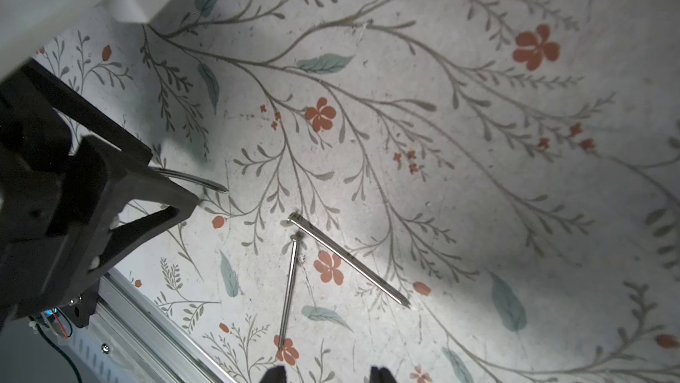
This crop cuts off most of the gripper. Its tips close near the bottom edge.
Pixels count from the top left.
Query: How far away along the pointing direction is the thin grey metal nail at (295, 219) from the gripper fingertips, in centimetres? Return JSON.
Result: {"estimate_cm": 7.7}
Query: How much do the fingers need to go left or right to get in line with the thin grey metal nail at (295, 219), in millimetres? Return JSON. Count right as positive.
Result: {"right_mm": -20}
